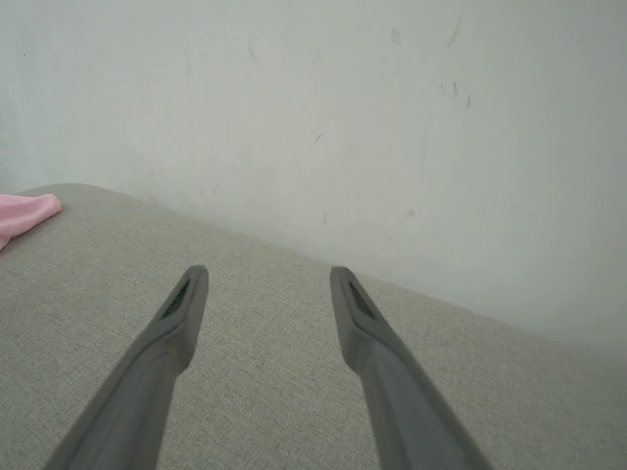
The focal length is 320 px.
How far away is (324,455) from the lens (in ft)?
0.660

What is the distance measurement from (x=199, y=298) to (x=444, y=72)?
0.400 meters

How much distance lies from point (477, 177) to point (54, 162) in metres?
1.015

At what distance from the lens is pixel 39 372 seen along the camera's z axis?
0.688ft

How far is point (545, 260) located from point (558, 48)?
241 millimetres

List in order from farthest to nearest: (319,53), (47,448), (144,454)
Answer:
(319,53), (47,448), (144,454)

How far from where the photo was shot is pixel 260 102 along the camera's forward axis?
489mm

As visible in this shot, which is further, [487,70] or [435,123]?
[435,123]

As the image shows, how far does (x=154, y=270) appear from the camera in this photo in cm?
33.3

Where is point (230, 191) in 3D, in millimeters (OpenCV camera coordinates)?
(-157, -81, 593)

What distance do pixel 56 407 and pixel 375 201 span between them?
42.8 cm

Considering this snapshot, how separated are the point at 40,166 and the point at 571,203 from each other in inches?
47.54

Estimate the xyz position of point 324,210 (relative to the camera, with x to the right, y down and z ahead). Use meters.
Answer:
(0.017, -0.039, 0.529)

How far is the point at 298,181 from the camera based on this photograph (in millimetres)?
526

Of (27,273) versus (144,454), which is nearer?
(144,454)

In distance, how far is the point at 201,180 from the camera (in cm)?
61.2

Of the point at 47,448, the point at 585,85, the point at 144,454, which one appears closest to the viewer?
the point at 144,454

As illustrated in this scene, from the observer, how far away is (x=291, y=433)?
0.208 meters

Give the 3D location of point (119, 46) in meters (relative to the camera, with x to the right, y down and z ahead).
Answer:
(-0.358, -0.353, 0.548)

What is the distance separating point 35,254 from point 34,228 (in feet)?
0.253

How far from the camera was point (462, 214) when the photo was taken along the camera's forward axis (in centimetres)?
44.9

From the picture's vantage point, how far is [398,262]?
51.8cm

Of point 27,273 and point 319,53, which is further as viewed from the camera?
point 319,53
